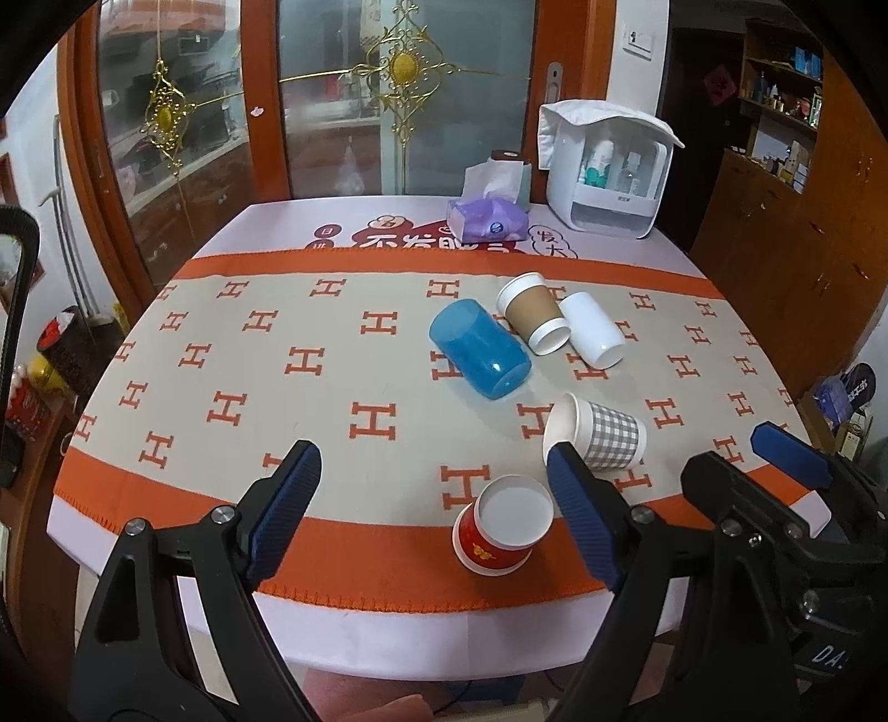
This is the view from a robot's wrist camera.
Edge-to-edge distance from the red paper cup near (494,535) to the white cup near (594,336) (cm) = 20
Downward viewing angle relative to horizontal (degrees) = 47
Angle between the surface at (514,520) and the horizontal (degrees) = 2
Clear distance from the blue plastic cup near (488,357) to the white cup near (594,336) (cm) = 8
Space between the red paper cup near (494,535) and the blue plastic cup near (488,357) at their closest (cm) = 12
